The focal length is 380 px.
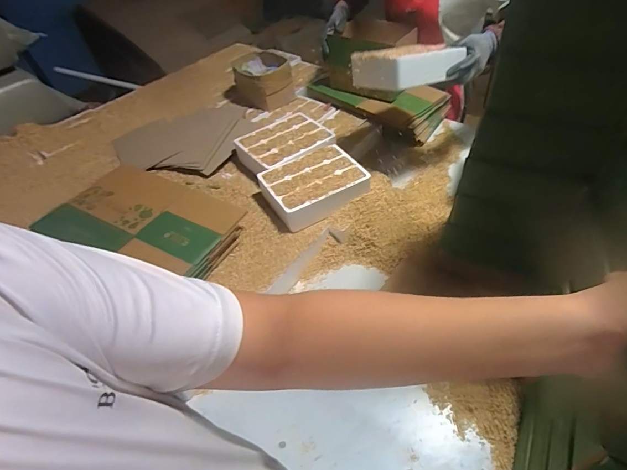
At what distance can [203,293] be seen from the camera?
0.298 meters

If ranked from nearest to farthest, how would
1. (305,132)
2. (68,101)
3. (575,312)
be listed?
1. (575,312)
2. (305,132)
3. (68,101)

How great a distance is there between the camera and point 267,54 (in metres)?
1.465

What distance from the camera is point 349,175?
3.216 feet

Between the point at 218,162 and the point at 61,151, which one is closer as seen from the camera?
the point at 218,162

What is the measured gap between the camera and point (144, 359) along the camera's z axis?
0.849 ft

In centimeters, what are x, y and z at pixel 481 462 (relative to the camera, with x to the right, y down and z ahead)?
(29.4, 39.7, 63.3)

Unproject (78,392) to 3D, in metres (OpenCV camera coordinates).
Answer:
(-0.121, 0.082, 0.214)

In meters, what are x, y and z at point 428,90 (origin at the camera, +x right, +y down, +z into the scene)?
(0.398, -0.498, 1.270)

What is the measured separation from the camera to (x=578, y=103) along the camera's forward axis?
0.496 metres

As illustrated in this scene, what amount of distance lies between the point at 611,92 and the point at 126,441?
0.634m

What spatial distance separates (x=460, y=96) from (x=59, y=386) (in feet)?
5.043

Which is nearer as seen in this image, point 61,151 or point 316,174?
point 316,174

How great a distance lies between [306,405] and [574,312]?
22.83 inches

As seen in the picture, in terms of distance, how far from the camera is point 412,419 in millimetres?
700

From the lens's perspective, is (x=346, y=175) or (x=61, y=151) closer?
(x=346, y=175)

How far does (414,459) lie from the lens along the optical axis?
2.151 ft

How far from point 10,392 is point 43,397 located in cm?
1.4

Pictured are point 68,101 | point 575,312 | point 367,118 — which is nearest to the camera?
point 575,312

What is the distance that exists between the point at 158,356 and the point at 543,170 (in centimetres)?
60.9

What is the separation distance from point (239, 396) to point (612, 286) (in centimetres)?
65.6

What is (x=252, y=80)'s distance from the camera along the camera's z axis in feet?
4.387

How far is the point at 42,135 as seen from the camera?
1.413m
